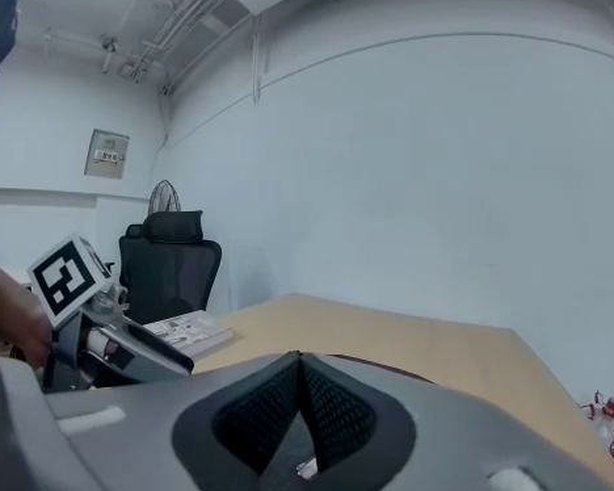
Seen from the camera, the spot at pixel [232, 254] lies at a depth of 127.8 centimeters.
The distance from the camera to the spot at pixel [316, 323] is 62.4 centimeters.
The spot at pixel [436, 171] is at a depth of 68.0 centimeters.
